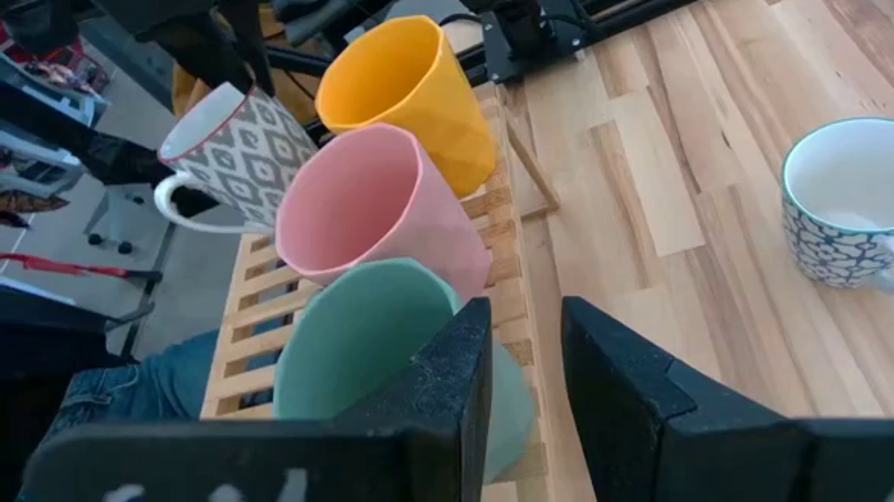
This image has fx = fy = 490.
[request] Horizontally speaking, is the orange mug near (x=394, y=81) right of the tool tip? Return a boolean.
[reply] False
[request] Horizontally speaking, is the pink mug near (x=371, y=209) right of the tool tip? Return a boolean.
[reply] False
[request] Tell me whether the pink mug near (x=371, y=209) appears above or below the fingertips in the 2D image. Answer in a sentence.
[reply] In the 2D image, the pink mug near (x=371, y=209) is above the fingertips.
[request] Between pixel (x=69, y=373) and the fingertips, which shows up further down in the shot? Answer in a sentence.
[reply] Pixel (x=69, y=373) is further down in the shot.
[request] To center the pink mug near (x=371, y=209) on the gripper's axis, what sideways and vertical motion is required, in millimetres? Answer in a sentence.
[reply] The in-plane displacement from the gripper axis to the pink mug near (x=371, y=209) amounts to 76 mm to the left and 35 mm down.
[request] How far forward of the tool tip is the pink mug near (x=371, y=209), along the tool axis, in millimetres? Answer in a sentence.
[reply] The forward offset of the pink mug near (x=371, y=209) from the gripper's fingertips along the gripper's pointing direction is 177 mm.
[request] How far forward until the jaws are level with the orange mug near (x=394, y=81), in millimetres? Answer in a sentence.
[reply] Projected onto the approach axis, the distance from the fingertips to the orange mug near (x=394, y=81) comes to 246 mm.
